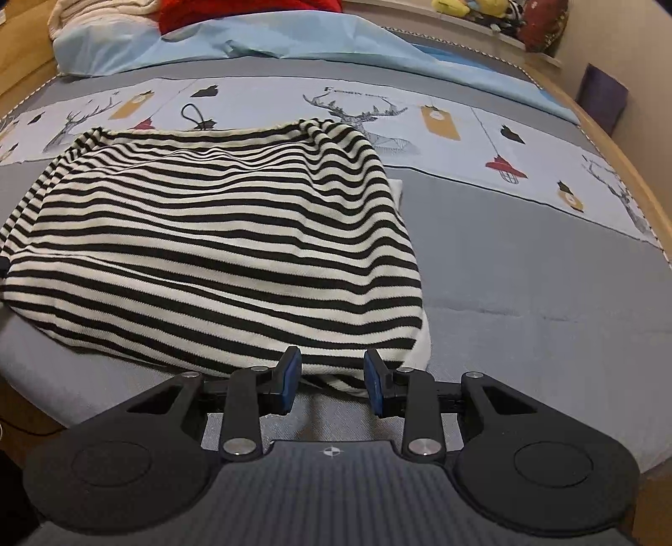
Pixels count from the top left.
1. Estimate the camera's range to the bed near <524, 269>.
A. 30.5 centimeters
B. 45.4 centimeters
A. 30.5 centimeters
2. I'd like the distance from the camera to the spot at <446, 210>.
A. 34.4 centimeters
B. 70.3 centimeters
A. 34.4 centimeters
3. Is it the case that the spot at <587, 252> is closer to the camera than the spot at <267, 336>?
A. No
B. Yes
A. No
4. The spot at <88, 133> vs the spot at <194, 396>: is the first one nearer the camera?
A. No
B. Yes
A. No
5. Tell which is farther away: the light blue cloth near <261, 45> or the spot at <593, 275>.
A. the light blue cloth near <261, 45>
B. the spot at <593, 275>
A. the light blue cloth near <261, 45>
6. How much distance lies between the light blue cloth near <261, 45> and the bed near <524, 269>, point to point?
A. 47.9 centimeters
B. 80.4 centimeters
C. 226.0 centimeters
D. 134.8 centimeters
B. 80.4 centimeters
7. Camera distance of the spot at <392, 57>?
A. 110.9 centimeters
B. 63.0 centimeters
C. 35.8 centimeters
B. 63.0 centimeters
